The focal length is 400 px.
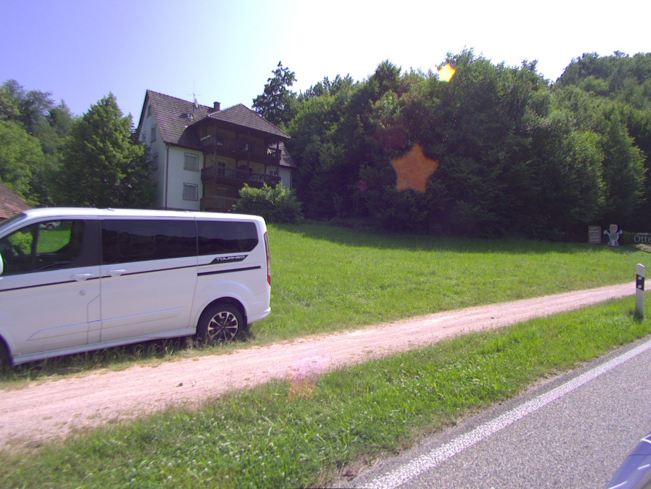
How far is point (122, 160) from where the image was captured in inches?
1351

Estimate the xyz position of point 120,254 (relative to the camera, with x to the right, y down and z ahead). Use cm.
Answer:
(-267, 12, 530)

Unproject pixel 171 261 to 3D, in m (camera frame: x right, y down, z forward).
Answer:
(-2.15, 0.23, 5.66)

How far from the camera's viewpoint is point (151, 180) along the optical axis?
3748 cm

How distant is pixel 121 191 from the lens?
34.9m

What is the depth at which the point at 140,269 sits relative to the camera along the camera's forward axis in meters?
5.44

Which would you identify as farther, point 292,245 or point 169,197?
point 169,197

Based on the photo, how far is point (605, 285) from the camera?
13906mm

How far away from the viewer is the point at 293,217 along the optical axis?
3515cm

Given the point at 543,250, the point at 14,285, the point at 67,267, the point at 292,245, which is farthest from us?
the point at 543,250

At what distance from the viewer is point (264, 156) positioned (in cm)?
4150

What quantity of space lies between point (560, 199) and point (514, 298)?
98.9 feet

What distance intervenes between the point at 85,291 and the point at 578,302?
10646 mm

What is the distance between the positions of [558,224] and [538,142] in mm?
6737

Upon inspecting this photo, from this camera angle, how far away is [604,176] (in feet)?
115

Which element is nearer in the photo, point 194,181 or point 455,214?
point 455,214

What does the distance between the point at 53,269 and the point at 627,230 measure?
158 feet

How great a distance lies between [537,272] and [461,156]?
59.5 ft

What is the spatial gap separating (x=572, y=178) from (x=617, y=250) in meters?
6.10

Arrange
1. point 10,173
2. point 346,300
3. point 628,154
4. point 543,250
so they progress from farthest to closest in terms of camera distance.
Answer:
point 10,173, point 628,154, point 543,250, point 346,300

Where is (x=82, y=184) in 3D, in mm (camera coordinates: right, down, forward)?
(-21110, -4989, 35290)

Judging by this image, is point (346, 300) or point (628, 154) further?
point (628, 154)

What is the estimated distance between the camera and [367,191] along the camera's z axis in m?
33.2
